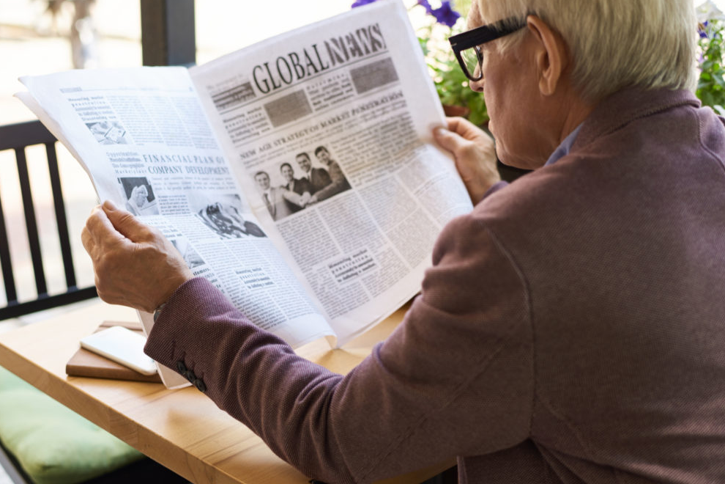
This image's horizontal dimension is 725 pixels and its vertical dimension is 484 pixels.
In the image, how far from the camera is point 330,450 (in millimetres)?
651

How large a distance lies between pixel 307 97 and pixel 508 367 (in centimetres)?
54

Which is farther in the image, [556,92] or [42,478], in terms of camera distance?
[42,478]

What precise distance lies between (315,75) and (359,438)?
534 mm

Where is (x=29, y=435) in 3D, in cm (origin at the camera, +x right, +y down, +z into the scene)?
(-51, 30, 117)

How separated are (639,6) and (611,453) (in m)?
0.37

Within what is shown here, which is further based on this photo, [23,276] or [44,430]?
[23,276]

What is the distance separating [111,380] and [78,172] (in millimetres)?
4627

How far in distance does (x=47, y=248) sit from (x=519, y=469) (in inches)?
133

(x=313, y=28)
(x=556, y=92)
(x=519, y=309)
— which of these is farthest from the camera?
(x=313, y=28)

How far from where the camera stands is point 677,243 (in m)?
0.60

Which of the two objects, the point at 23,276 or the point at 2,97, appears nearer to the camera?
the point at 23,276

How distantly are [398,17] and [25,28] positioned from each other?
1065 centimetres

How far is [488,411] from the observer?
589mm

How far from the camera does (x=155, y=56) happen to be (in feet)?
4.66

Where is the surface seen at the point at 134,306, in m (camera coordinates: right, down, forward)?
(-0.24, 0.07, 0.79)

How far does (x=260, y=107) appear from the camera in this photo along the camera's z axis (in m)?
0.99

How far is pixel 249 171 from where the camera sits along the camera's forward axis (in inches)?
38.1

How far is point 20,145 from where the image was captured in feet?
4.24

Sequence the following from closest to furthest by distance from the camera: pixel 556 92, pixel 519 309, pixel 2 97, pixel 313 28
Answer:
pixel 519 309
pixel 556 92
pixel 313 28
pixel 2 97

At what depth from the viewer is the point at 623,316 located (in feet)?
1.89

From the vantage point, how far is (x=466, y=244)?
588 mm

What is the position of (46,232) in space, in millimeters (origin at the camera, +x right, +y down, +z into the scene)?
(-1630, -51, 3892)
